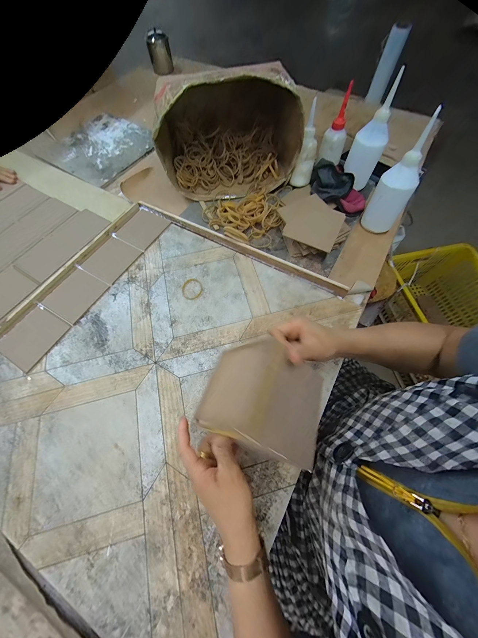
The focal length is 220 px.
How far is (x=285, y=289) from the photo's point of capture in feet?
1.510

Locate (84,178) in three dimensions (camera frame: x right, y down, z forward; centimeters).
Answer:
(-44.2, -40.0, 61.7)

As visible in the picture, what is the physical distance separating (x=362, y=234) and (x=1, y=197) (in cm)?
95.2

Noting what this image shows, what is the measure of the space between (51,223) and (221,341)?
0.548m

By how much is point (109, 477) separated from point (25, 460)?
5.66 inches

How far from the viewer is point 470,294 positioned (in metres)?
1.011

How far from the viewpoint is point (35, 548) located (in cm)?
30.0

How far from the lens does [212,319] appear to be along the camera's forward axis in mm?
435

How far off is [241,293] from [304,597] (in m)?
0.516

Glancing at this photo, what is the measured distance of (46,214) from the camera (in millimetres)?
565

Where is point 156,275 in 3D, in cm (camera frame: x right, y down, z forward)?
(-18.3, -9.6, 48.0)

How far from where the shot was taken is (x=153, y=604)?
274 millimetres

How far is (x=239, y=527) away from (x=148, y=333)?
327 mm

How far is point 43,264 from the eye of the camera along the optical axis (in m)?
0.498

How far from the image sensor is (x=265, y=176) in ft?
1.887

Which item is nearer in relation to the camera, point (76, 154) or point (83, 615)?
point (83, 615)

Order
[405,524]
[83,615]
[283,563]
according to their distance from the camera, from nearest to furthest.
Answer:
1. [405,524]
2. [83,615]
3. [283,563]

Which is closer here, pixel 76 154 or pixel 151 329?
pixel 151 329

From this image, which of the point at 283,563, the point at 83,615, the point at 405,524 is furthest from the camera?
the point at 283,563

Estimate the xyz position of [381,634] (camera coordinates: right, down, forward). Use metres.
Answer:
(0.096, 0.213, 0.146)

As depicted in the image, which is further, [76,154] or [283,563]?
[76,154]

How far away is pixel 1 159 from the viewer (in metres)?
0.681

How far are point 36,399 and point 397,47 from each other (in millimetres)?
1727
